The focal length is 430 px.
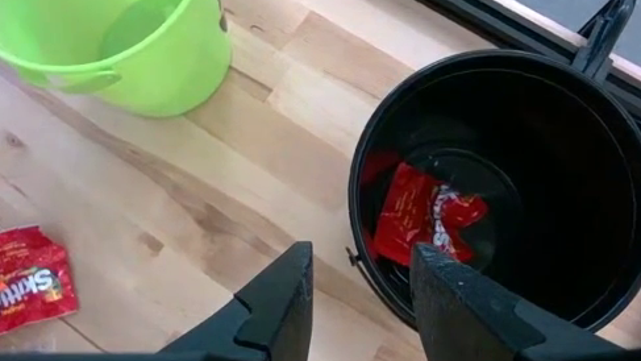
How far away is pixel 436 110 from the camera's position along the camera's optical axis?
0.848 ft

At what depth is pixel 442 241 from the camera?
280 mm

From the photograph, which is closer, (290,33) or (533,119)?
(533,119)

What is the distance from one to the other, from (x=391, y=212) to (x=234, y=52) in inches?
7.20

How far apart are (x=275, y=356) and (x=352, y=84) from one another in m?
0.296

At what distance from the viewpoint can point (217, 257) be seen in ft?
1.042

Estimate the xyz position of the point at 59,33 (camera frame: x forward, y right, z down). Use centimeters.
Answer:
(31.9, -19.0, -10.7)

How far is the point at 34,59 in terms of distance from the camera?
0.280 meters

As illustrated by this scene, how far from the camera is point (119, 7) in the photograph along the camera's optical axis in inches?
14.13

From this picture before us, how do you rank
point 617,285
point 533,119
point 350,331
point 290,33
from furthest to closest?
point 290,33 → point 350,331 → point 533,119 → point 617,285

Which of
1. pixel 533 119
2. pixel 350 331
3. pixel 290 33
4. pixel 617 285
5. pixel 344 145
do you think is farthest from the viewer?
pixel 290 33

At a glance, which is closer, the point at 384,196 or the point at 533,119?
the point at 533,119

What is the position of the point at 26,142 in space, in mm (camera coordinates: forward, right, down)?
(348, -235, -30)

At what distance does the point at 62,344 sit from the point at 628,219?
37.3cm

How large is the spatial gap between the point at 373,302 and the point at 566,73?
18.8 cm

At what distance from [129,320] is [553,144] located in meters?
0.313

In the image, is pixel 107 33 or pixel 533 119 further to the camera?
pixel 107 33

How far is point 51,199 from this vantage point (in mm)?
336

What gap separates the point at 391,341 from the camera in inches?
11.65

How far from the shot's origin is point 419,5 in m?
0.348

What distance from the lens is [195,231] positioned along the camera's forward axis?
0.323 meters

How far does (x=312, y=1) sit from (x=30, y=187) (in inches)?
10.59

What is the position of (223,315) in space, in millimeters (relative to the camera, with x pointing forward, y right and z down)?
(69, -16, 22)
